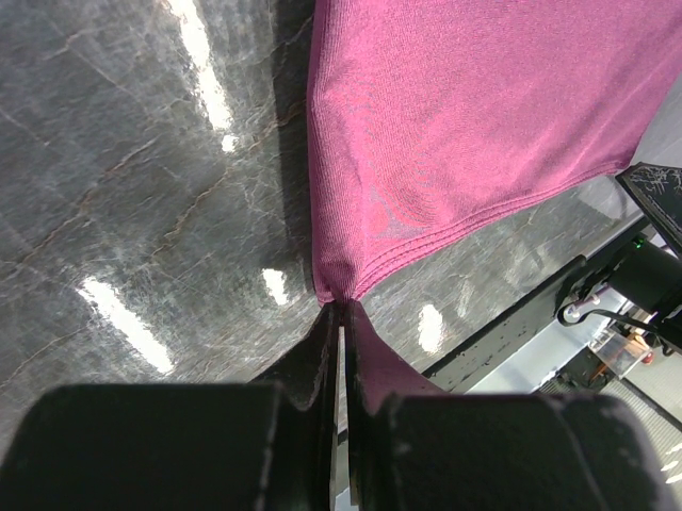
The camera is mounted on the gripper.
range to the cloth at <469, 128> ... 15 centimeters
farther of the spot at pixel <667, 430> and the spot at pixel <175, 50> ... the spot at pixel <667, 430>
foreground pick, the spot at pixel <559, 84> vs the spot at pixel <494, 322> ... the spot at pixel <559, 84>
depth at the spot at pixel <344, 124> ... 11 centimeters
